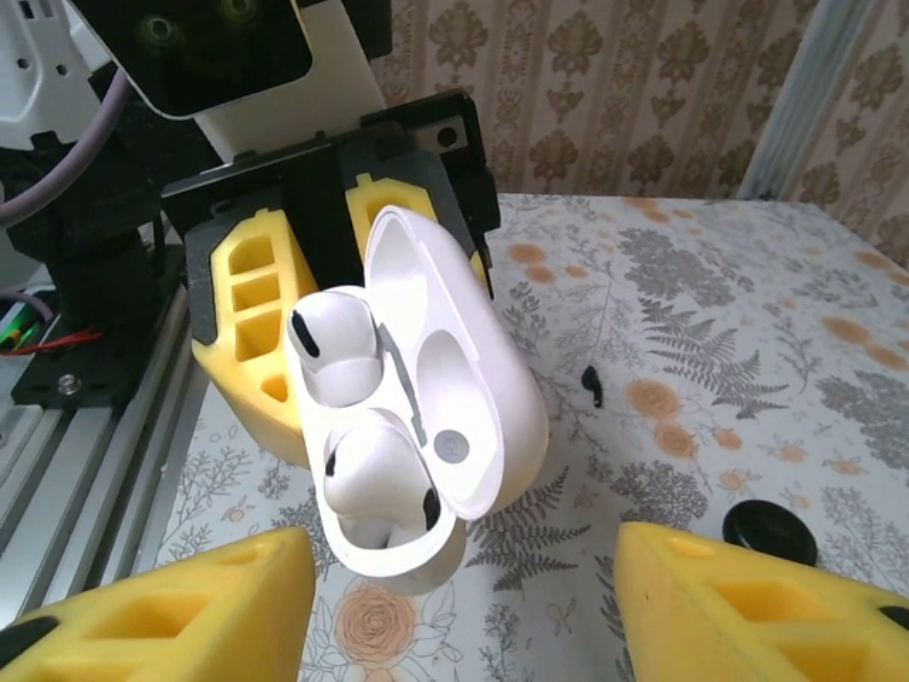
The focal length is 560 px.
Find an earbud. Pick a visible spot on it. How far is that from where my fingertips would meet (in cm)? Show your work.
Where the fingertips would meet: pixel (465, 551), depth ~ 9.3 cm
Earbud: pixel (333, 327), depth ~ 9.9 cm
Forward = object depth - fingertip depth = 9.9 - 9.3 = 0.6 cm
Right of the fingertips ~ -2.4 cm
Down from the fingertips ~ -3.8 cm
Total distance = sqrt(forward**2 + right**2 + down**2) = sqrt(0.6**2 + (-2.4)**2 + (-3.8)**2) = 4.5 cm
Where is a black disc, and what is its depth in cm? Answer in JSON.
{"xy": [764, 526], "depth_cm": 31.0}
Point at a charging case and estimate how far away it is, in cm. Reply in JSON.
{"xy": [459, 391], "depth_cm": 8.8}
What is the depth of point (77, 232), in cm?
33.9
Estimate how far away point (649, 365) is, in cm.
44.4
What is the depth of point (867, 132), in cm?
66.1
